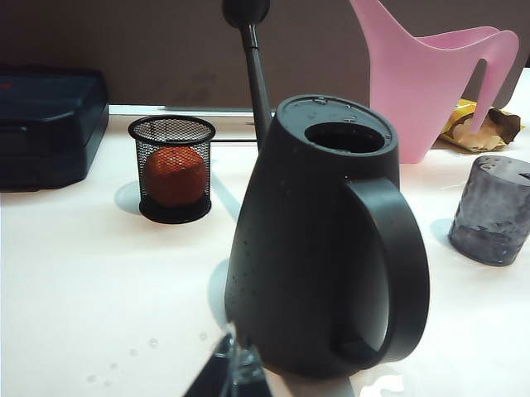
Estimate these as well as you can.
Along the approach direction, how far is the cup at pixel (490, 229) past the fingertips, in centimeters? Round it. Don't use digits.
twenty-seven centimetres
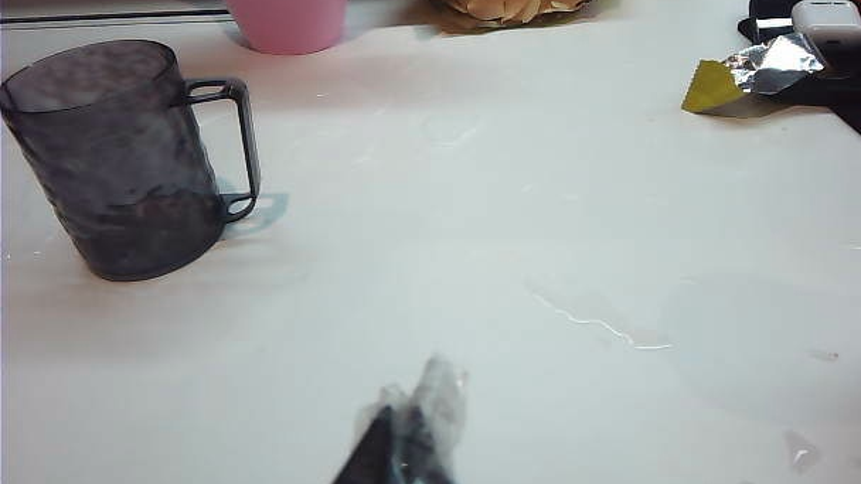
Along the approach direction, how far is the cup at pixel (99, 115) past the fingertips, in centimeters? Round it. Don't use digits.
eighteen centimetres
